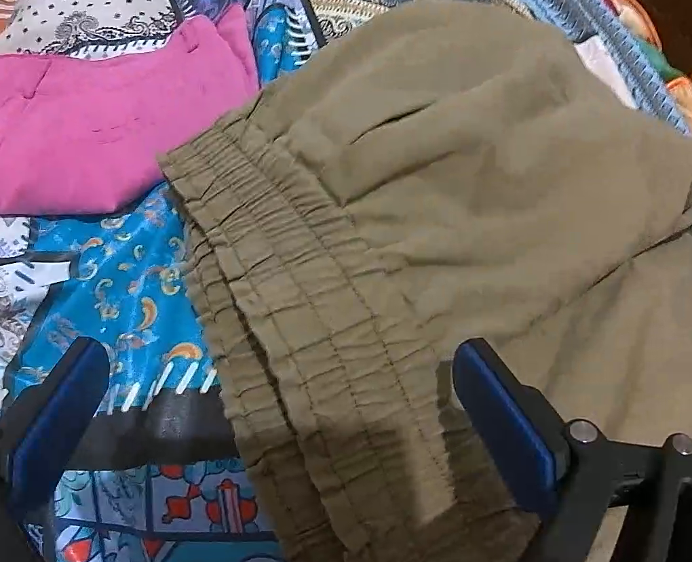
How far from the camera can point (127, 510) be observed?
5.98 inches

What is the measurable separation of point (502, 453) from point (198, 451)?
10.5 centimetres

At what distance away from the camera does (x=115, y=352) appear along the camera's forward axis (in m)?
0.17

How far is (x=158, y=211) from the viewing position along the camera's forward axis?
0.688 ft

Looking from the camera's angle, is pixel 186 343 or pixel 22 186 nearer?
pixel 186 343

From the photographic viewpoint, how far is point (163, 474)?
0.13 meters

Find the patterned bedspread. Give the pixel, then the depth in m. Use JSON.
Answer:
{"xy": [114, 275], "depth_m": 0.197}

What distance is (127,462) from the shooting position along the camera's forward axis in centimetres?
14.7

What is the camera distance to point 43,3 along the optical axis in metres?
0.27

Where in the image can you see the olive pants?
(467, 221)

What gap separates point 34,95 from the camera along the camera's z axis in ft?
0.79

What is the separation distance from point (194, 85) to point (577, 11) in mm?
415

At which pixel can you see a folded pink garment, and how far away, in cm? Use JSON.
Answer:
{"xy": [87, 126], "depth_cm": 24.1}

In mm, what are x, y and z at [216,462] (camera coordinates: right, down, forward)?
(-43, 66, 134)

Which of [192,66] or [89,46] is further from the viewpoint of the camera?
[89,46]

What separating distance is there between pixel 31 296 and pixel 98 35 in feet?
0.89

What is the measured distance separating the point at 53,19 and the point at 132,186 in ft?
0.83

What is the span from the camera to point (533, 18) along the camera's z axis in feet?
1.04

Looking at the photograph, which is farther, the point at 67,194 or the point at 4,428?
the point at 67,194

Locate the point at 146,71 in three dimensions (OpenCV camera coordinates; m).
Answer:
(-0.154, -0.163, 0.269)
